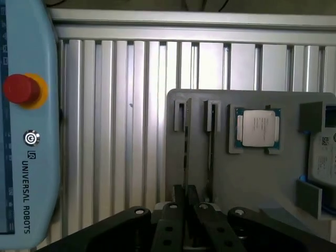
Could you check if the square processor at 256,128 is closer to the camera than 10 centimetres?
Options: No | Yes
No

How far is the grey holder plate at 251,179 from the point at 123,177?
Options: 26.9 centimetres | 15.8 centimetres
15.8 centimetres

Find the distance between the grey holder plate at 251,179 and the camera.
Options: 25.0 centimetres | 11.7 centimetres
25.0 centimetres

How far does the camera sit from the point at 143,159?
Options: 26.0 centimetres | 38.9 centimetres
26.0 centimetres

Give me the range from the camera to the point at 151,203.
Options: 26.0 centimetres | 15.9 centimetres
26.0 centimetres

Please tell me the depth of the point at 39,74 as seen from the camera.
Options: 21.1 centimetres | 90.0 centimetres | 43.6 centimetres | 10.2 centimetres
21.1 centimetres

How far away from the viewer does the point at 239,98 sit?
Options: 24.8 centimetres | 42.4 centimetres | 72.6 centimetres | 14.5 centimetres
24.8 centimetres

